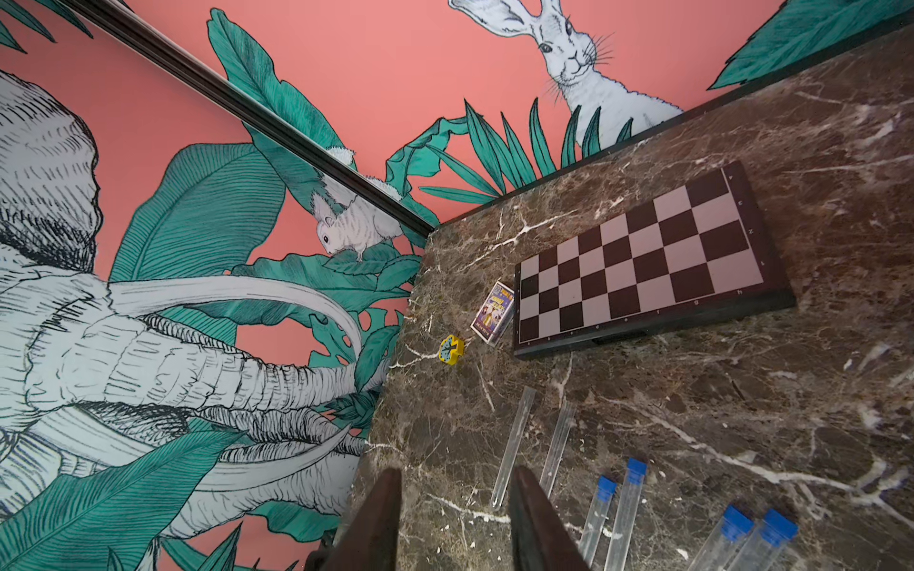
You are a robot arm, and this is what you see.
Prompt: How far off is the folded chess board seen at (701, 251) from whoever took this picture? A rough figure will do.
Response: 31 cm

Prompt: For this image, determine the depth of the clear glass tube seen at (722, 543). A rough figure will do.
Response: 25 cm

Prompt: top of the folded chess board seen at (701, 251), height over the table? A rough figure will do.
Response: 3 cm

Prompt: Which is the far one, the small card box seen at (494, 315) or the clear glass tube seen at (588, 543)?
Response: The small card box

